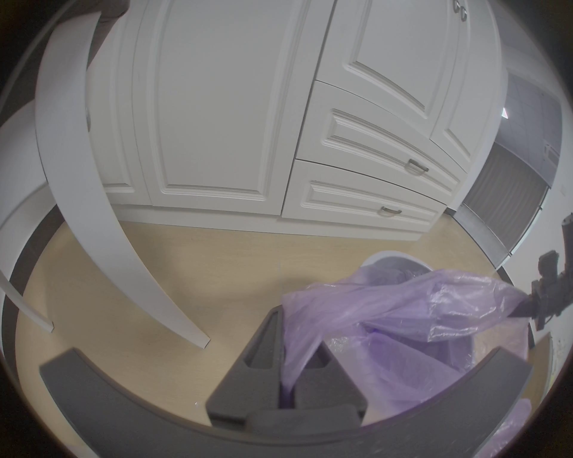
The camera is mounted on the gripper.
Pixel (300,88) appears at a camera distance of 25 centimetres.
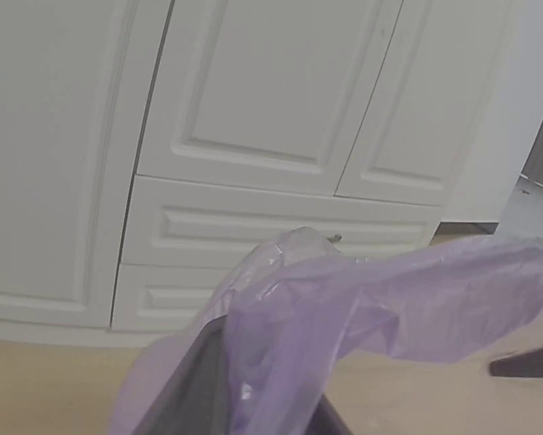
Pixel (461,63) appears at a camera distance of 67 centimetres.
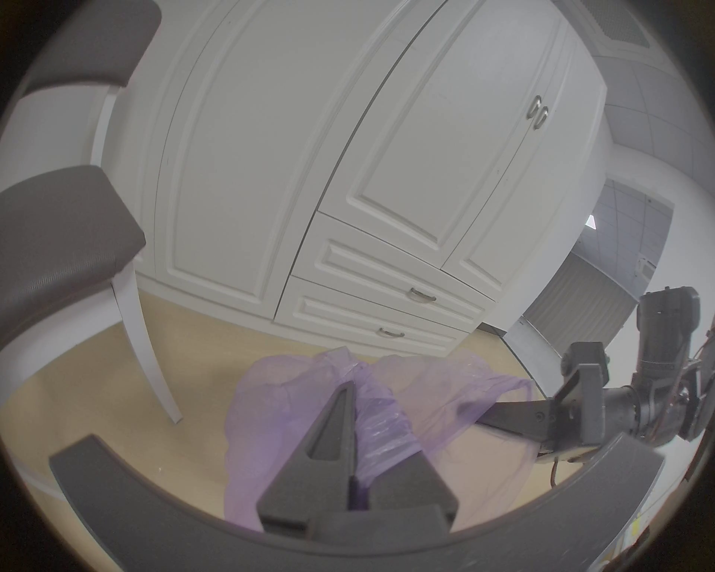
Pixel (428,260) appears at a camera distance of 54 centimetres.
